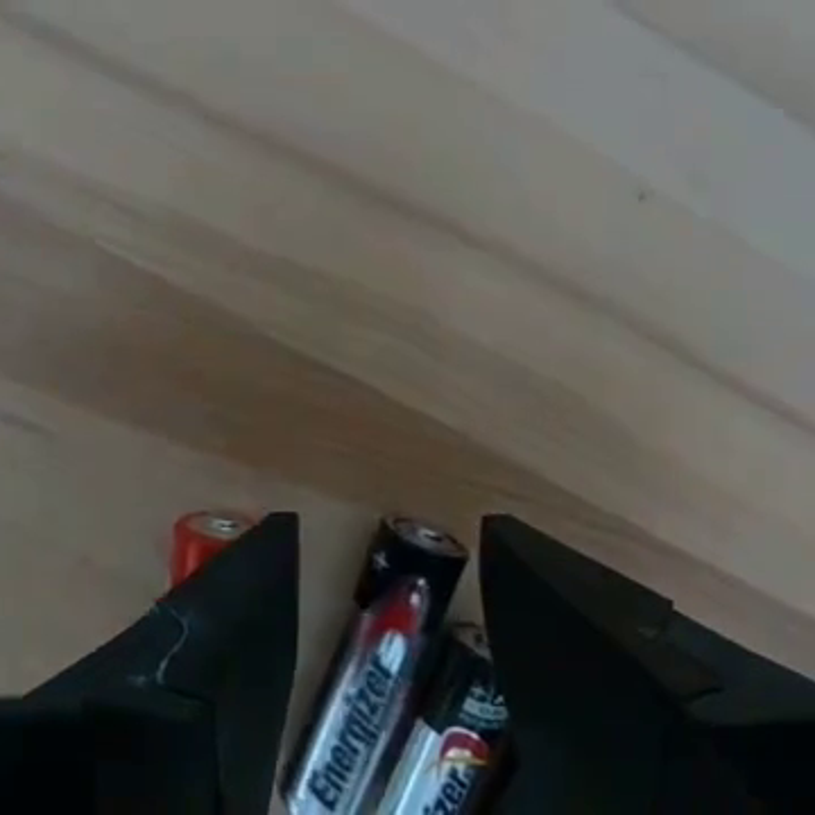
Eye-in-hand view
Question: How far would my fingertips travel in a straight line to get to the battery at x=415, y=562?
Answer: roughly 7 mm

